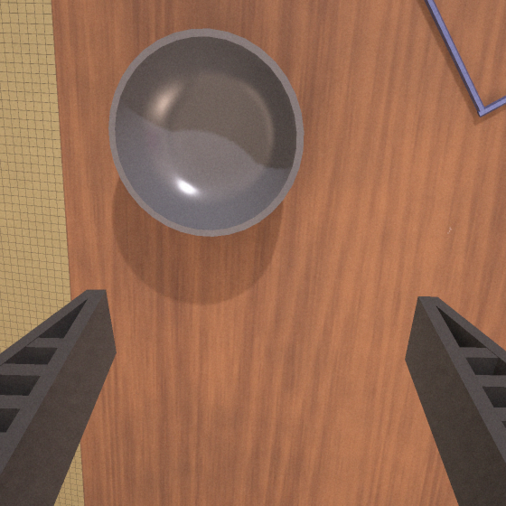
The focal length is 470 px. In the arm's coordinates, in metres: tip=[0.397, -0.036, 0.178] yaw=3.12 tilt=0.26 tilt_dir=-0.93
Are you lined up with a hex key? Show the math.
Hex key: pixel (460, 63)
Where the gripper would land: (305, 208)
Gap right in the picture: about 0.063 m
Gap up in the picture: about 0.067 m
Picture right, in the arm's axes = (cos(yaw), sin(yaw)) = (cos(3.12), sin(3.12)) = (-1.000, 0.022)
Picture up, in the arm's axes = (-sin(yaw), cos(yaw)) = (-0.022, -1.000)
Move = gap right * picture right + gap up * picture up = 0.063 * (-1.000, 0.022) + 0.067 * (-0.022, -1.000) = (-0.064, -0.066) m
New position = tip + move = (0.397, -0.036) + (-0.064, -0.066) = (0.333, -0.102) m
Distance to move = sqrt((-0.064)^2 + (-0.066)^2) = 0.092 m
Lined up (within 0.02 m)? 0.092 >= 0.02, so no
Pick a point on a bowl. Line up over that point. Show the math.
Bowl: pixel (206, 132)
Where the gripper would land: (305, 208)
Gap right in the picture: about -0.050 m
Gap up in the picture: about 0.036 m
Picture right, in the arm's axes = (cos(yaw), sin(yaw)) = (cos(3.12), sin(3.12)) = (-1.000, 0.022)
Picture up, in the arm's axes = (-sin(yaw), cos(yaw)) = (-0.022, -1.000)
Move = gap right * picture right + gap up * picture up = -0.050 * (-1.000, 0.022) + 0.036 * (-0.022, -1.000) = (0.049, -0.037) m
New position = tip + move = (0.397, -0.036) + (0.049, -0.037) = (0.446, -0.073) m
Distance to move = sqrt(0.049^2 + (-0.037)^2) = 0.061 m
Lined up before moving (within 0.02 m)? 0.061 >= 0.02, so no
